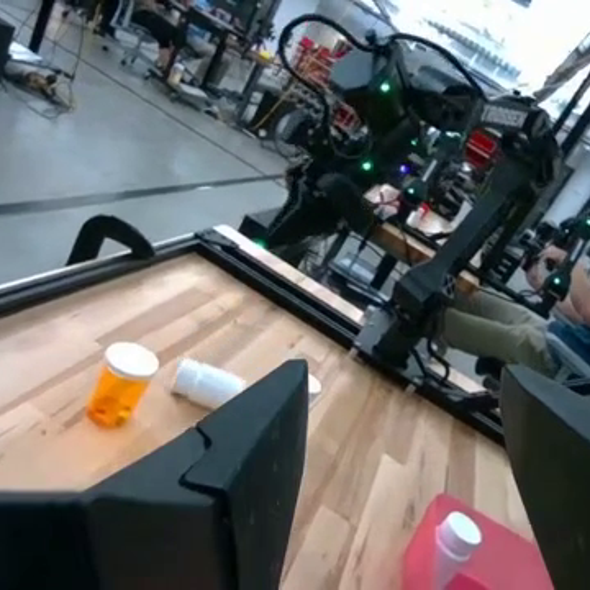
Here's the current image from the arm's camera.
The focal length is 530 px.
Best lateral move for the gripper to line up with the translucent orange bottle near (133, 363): left.
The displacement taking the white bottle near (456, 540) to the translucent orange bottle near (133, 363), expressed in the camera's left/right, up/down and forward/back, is 0.284 m to the left, 0.164 m up and 0.022 m back.
